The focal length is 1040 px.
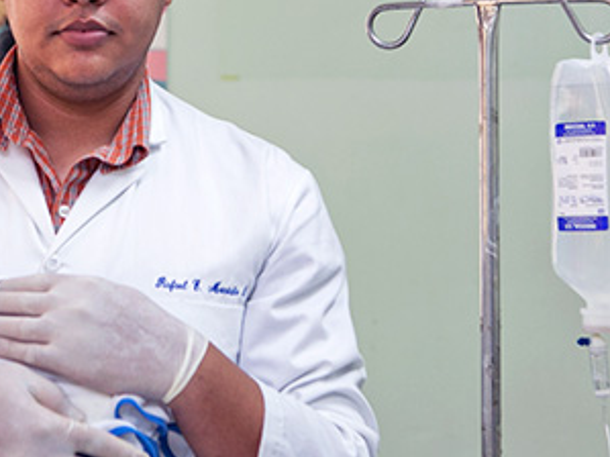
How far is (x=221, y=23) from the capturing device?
216cm

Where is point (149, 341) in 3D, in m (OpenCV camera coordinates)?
(-0.16, 0.11, 1.05)

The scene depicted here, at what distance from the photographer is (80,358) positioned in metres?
1.01

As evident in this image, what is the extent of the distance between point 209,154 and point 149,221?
0.48 ft

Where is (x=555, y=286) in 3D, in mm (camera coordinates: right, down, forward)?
(502, 116, 2155)

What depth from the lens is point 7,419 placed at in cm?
98

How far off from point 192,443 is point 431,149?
120 centimetres

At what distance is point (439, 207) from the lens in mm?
2160

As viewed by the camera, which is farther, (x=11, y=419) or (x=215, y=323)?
(x=215, y=323)

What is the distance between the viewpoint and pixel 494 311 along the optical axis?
4.44ft

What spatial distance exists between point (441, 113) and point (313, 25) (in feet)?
1.05

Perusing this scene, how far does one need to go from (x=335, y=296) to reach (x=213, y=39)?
104 centimetres

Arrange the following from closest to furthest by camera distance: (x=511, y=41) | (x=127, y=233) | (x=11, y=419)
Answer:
1. (x=11, y=419)
2. (x=127, y=233)
3. (x=511, y=41)

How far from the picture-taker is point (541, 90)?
214 cm

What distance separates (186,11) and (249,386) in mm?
1254

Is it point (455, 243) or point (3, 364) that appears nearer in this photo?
point (3, 364)

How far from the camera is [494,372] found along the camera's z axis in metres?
1.35

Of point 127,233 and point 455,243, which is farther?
point 455,243

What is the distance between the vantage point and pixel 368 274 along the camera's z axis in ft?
7.13

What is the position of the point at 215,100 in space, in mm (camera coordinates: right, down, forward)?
(-189, -268, 2171)

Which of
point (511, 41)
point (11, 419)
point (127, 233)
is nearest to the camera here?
point (11, 419)

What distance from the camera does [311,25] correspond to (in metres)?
2.15

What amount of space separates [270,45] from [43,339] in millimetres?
1256
